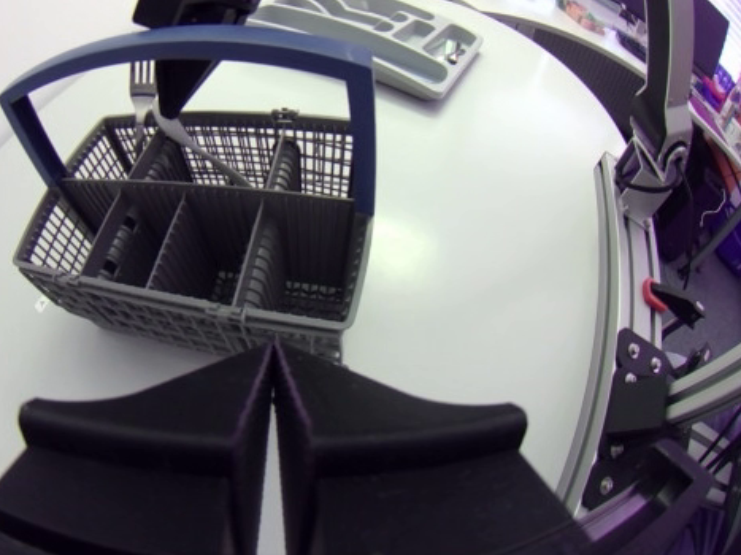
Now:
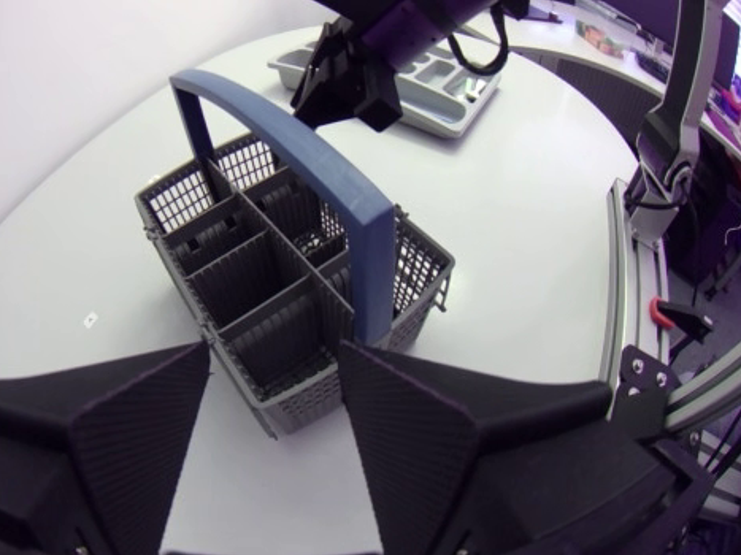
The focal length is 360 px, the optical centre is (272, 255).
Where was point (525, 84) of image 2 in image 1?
[508, 51]
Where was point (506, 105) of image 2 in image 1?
[488, 70]
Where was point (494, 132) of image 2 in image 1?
[475, 96]
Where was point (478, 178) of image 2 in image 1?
[461, 142]
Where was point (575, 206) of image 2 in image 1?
[561, 178]
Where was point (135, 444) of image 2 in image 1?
on the gripper
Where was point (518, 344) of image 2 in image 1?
[508, 323]
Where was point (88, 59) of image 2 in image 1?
[41, 20]
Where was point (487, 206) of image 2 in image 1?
[472, 173]
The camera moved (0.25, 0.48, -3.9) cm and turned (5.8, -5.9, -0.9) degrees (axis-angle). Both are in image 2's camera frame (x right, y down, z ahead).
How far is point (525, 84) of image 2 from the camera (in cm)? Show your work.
Same point in image 1: (508, 51)
Lens distortion: too large to triangulate
Estimated depth ~ 54.5 cm
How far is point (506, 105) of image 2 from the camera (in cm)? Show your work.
Same point in image 1: (488, 70)
Lens distortion: too large to triangulate
Estimated depth ~ 50.1 cm
